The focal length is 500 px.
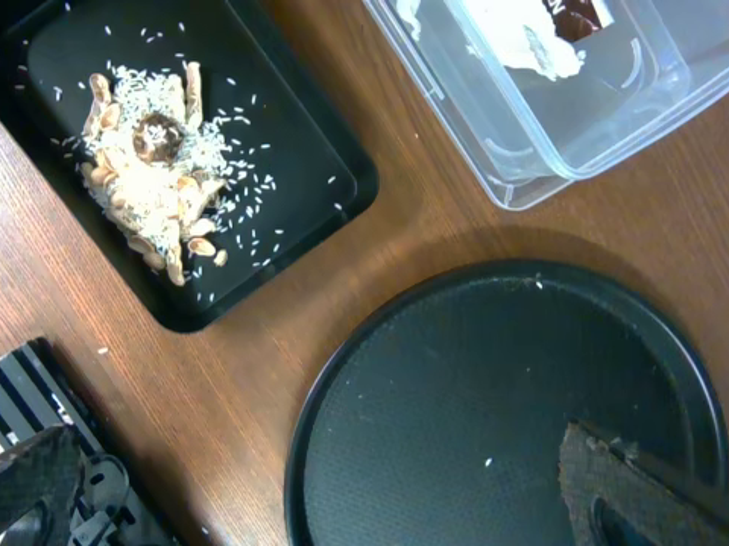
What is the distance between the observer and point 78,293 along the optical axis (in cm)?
35.9

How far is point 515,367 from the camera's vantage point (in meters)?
0.414

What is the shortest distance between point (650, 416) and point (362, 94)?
1.183ft

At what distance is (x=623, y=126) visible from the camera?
415mm

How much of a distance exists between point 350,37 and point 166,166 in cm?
17.2

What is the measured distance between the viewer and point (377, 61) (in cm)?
38.5

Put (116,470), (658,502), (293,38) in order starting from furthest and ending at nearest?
(293,38)
(116,470)
(658,502)

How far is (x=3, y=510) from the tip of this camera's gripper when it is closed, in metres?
0.052

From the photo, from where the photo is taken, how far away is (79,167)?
35.1 cm

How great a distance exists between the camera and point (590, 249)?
1.381ft

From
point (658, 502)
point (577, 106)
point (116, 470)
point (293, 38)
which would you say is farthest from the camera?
point (577, 106)

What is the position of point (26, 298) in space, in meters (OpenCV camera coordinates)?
(-0.257, 0.019, 0.353)

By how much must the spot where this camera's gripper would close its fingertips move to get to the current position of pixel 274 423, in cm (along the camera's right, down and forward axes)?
(-6.4, 8.7, 29.4)

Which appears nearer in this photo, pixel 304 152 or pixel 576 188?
pixel 304 152

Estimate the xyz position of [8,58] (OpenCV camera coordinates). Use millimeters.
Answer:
(-261, -158, 340)

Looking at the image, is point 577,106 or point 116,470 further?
point 577,106

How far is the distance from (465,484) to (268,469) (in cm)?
16.4

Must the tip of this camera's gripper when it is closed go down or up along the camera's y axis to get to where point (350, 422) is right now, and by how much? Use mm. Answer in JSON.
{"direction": "down", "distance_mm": 86}

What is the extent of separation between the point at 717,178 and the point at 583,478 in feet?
1.462

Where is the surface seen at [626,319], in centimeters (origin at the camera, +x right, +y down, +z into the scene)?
(21.4, 3.8, 42.0)

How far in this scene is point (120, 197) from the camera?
354mm

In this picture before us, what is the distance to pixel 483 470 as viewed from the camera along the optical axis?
16.39 inches

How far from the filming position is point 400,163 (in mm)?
392

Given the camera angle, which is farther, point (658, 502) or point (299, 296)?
point (299, 296)

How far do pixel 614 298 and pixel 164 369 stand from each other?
1.190ft

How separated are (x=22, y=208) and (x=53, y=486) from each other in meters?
0.347

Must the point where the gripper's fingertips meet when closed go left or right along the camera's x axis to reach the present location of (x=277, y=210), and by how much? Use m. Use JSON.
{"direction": "left", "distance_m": 0.059}
